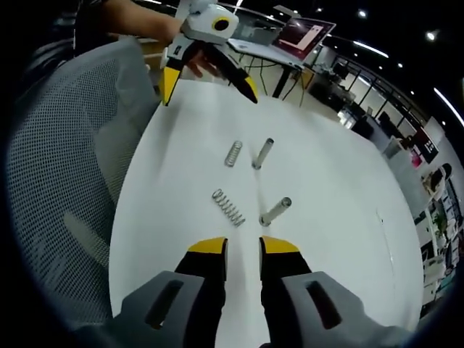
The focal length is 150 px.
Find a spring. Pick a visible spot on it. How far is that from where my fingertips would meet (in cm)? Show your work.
Where the fingertips would meet: pixel (242, 242), depth ≈ 12.5 cm
Spring: pixel (228, 206), depth ≈ 19.6 cm
Forward = object depth - fingertip depth = 19.6 - 12.5 = 7.1 cm
Right of the fingertips ≈ -1.7 cm
Down from the fingertips ≈ -1.8 cm
Total distance = √(forward² + right² + down²) = √(7.1² + (-1.7)² + (-1.8)²) = 7.5 cm
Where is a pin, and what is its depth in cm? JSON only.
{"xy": [276, 212], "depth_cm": 16.6}
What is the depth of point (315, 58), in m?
3.70
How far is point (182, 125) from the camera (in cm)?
27.2
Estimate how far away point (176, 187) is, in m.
0.19
